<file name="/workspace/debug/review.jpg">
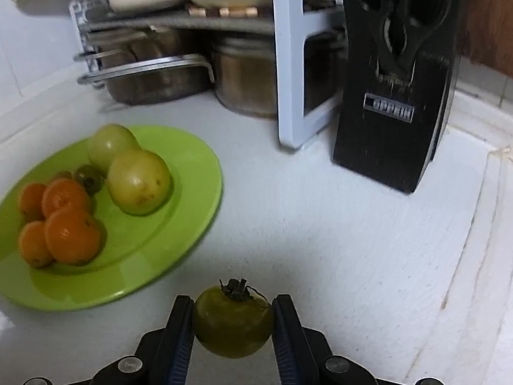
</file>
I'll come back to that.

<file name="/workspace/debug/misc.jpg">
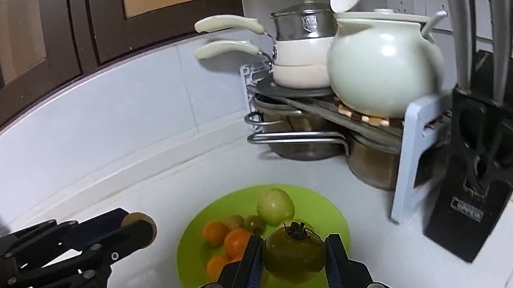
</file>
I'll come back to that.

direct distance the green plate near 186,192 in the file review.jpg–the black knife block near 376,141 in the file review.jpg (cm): 16.1
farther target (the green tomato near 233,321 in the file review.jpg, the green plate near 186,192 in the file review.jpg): green plate
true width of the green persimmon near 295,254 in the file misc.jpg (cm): 2.7
